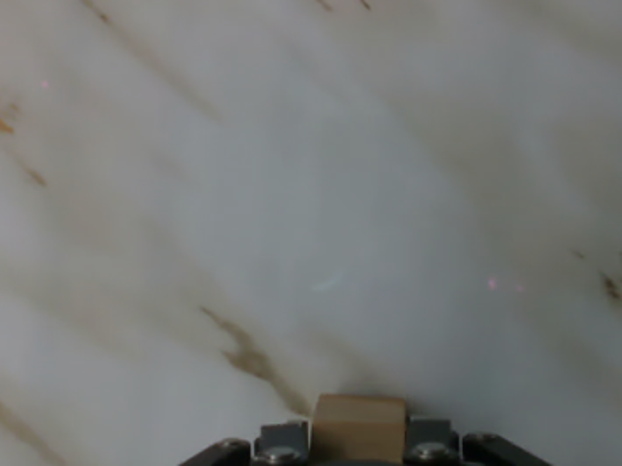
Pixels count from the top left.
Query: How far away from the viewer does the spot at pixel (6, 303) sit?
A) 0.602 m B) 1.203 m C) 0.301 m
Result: C
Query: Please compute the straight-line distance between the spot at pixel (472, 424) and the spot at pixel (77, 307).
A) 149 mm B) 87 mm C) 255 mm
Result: A
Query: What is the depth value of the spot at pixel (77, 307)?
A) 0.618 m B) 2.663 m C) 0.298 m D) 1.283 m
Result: C
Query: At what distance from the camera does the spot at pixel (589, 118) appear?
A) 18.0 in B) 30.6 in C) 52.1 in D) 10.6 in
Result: D
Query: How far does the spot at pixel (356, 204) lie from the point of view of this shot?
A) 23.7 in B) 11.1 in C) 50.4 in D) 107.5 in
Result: B
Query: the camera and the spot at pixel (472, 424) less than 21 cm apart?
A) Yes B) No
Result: B
